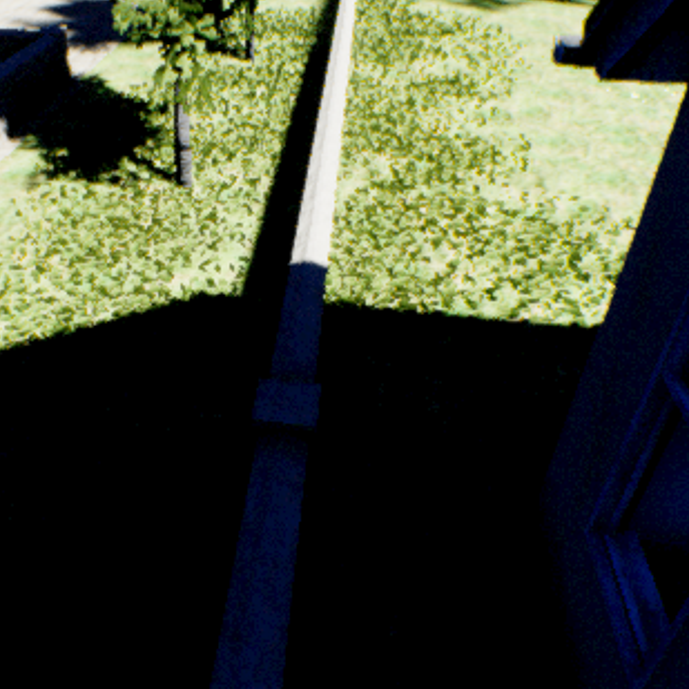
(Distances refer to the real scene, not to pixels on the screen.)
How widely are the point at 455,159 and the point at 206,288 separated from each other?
16.8ft

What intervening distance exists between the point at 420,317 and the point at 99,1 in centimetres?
1717

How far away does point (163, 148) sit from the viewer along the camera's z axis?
11075mm

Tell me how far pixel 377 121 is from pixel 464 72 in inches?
147

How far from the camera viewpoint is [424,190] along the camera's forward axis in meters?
10.4

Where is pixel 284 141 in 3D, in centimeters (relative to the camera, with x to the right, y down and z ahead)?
(-100, -326, 1132)

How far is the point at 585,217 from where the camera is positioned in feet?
33.0

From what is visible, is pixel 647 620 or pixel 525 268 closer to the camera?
pixel 647 620

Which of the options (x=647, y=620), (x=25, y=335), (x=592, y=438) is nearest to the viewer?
(x=647, y=620)

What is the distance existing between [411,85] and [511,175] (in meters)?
4.35

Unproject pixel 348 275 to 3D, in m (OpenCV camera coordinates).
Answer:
(0.01, -0.80, 8.24)

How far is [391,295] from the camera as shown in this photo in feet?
26.4

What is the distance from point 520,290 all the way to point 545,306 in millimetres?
357

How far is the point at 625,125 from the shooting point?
1308 centimetres

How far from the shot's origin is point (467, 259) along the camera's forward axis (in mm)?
8882

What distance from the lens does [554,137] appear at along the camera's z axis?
12.4m

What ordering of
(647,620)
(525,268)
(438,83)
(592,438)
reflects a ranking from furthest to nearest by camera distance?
1. (438,83)
2. (525,268)
3. (592,438)
4. (647,620)

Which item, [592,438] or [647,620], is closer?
[647,620]

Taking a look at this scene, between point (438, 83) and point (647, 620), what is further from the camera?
point (438, 83)

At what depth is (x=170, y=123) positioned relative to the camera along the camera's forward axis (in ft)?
39.3

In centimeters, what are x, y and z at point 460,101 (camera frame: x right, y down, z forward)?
(210, -458, 1373)

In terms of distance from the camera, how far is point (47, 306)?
7332mm

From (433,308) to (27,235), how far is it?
16.6 ft
